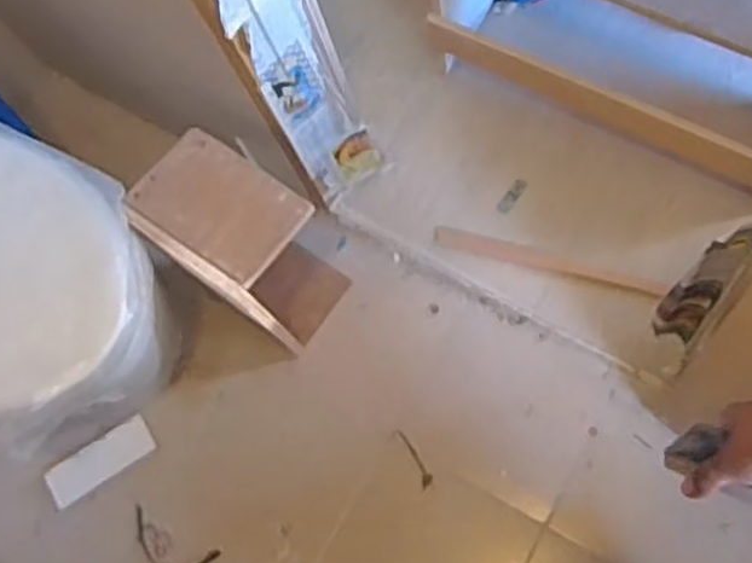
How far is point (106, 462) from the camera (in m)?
1.410
